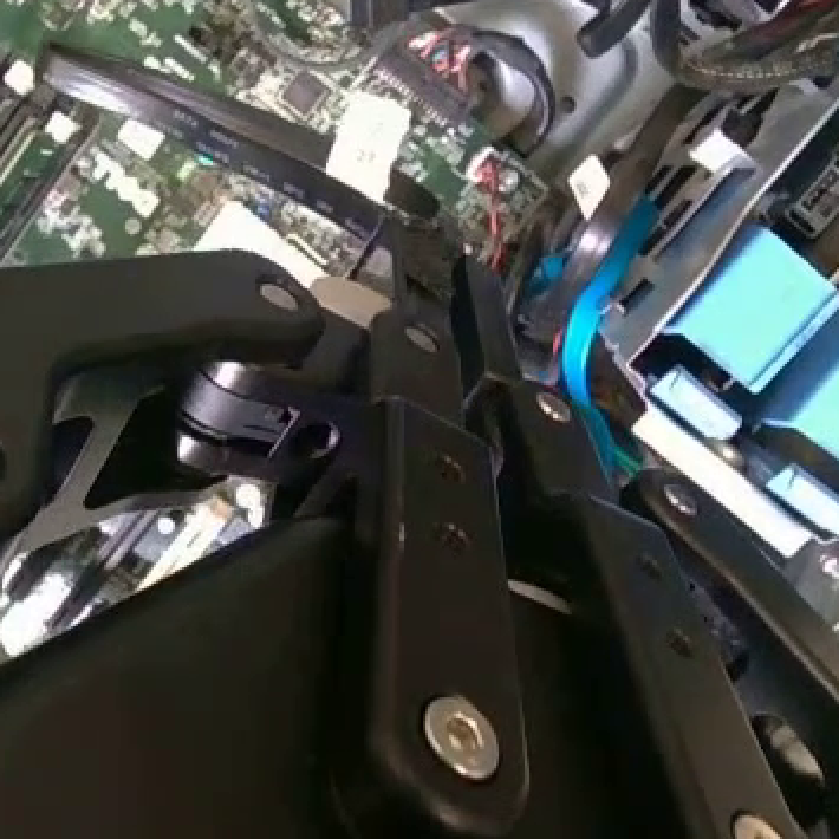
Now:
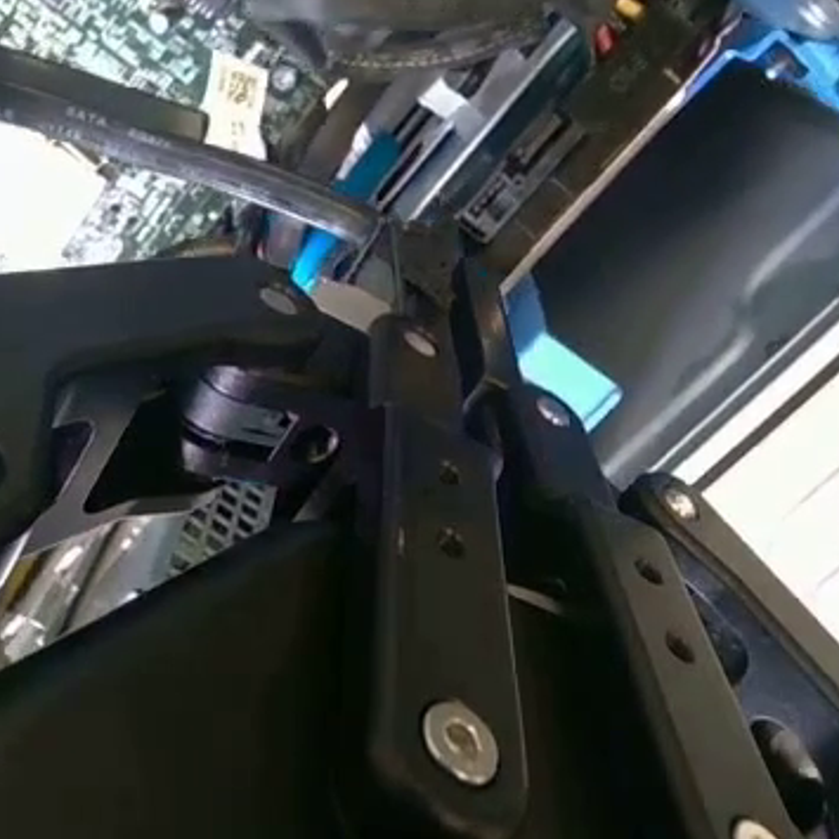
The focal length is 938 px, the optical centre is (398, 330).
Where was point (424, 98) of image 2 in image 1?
[695, 151]
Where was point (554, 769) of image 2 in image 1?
on the gripper
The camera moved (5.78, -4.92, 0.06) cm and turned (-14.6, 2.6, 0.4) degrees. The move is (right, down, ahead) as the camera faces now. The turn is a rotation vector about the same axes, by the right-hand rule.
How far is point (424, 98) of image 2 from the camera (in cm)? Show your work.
Match in image 1: (695, 151)
Lens distortion: small
With the camera's turn undone = (695, 151) rotated by (14.6, -2.6, -0.4) degrees = (670, -113)
Parallax in x = 670 − 424 = 246 px
Pixels from centre = 670 − 398 = 272 px
Depth = (focal length × move right − pixels from centre × move ahead) / parallax = (938 × 5.78 − 272 × 0.06) / 246 = (5421.64 − 16.32) / 246 = 5405.32 / 246 = 22.0 cm
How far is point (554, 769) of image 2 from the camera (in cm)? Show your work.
Match in image 1: it moves with the camera, so can't triangulate
Estimated depth ≈ 7.3 cm
